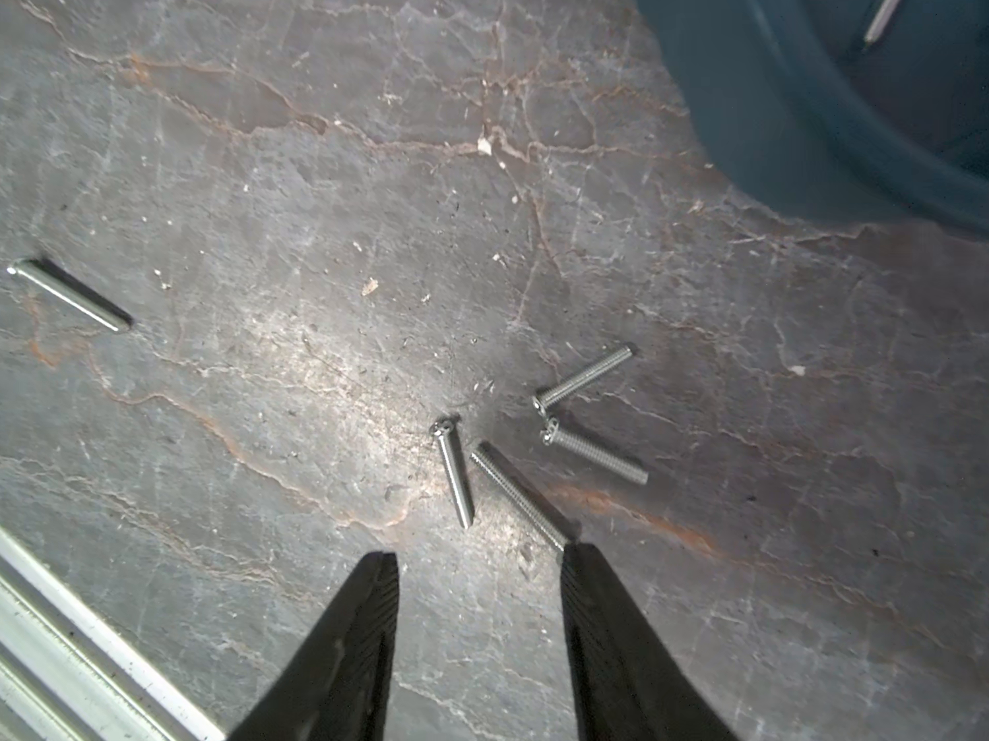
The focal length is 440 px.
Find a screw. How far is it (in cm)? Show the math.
Position in the image: (579, 445)
Endpoints: (545, 428), (645, 484)
Apparent size = √((645 − 545)² + (484 − 428)²) = 115 px
Physical size ≈ 3.4 cm
Depth = focal length × physical size ÷ apparent size = 440 × 3.4 ÷ 115 = 13.0 cm
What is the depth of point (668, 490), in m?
0.138
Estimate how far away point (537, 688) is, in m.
0.149
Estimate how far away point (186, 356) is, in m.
0.157
